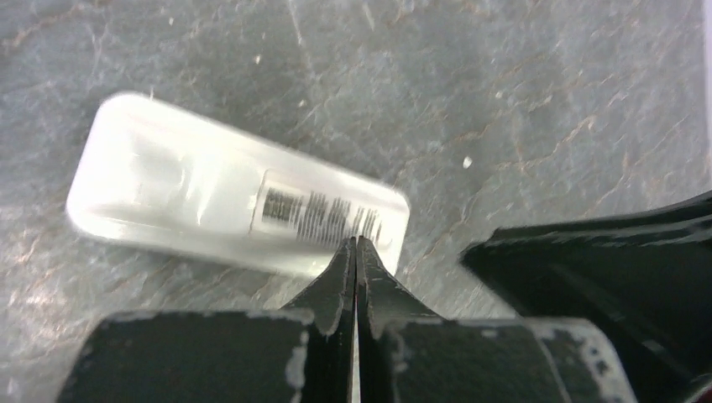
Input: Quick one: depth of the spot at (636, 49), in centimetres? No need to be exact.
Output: roughly 35 cm
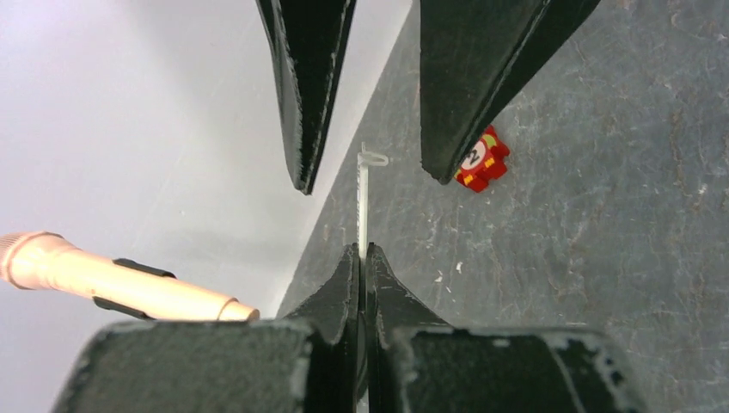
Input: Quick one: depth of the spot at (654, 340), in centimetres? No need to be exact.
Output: roughly 20 cm
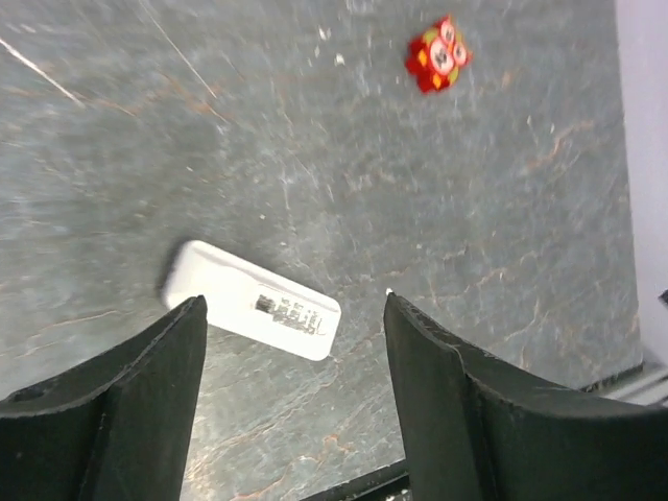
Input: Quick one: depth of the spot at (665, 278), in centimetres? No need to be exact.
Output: roughly 68 cm
